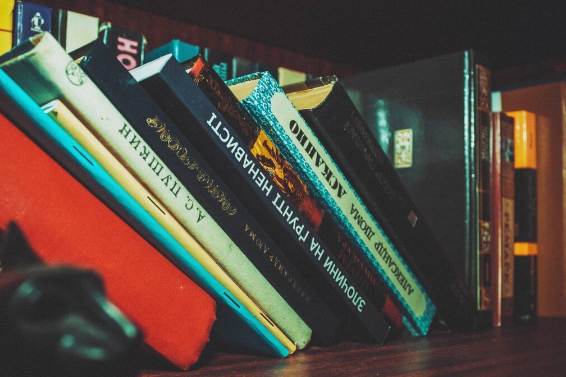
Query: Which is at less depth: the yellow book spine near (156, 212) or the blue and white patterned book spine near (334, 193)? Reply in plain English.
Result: It's the yellow book spine.
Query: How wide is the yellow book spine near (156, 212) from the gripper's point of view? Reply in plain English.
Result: 7mm or so.
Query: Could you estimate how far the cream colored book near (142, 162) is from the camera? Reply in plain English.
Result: About 334mm.
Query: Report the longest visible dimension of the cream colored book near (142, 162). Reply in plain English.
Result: That's around 203mm.
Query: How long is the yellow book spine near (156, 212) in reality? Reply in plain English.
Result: I'd guess 174mm.
